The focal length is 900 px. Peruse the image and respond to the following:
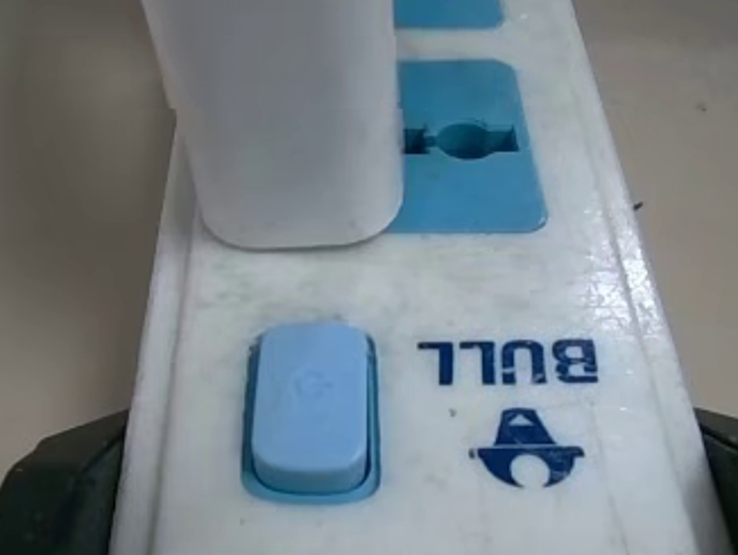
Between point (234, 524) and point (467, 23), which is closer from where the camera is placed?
point (234, 524)

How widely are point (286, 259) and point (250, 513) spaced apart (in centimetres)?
3.1

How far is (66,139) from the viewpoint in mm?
160

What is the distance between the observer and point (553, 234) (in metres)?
0.10

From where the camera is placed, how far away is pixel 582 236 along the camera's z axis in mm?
104

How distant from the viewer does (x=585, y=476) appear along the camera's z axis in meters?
0.08

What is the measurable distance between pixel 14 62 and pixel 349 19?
0.12 meters

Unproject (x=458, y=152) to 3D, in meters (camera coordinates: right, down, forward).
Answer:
(0.011, -0.016, 0.119)

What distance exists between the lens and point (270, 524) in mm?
78

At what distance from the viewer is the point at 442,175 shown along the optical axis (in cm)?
10.9

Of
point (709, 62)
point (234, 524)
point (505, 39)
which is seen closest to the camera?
point (234, 524)

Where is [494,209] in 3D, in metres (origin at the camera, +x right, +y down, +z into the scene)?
(0.014, -0.008, 0.106)

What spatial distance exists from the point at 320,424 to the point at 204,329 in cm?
1.9

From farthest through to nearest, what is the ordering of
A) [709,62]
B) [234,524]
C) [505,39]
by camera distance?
[709,62] → [505,39] → [234,524]

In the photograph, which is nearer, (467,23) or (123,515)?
(123,515)

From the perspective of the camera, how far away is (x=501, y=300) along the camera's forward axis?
0.10m

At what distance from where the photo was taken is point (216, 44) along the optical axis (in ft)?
0.26

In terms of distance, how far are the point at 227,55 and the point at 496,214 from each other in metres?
0.04

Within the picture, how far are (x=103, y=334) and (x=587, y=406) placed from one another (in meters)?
0.07

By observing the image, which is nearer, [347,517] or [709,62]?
[347,517]

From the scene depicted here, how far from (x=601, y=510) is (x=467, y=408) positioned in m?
0.02

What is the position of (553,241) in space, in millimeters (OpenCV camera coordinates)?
(21, -4, 103)

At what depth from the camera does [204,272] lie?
0.10 meters
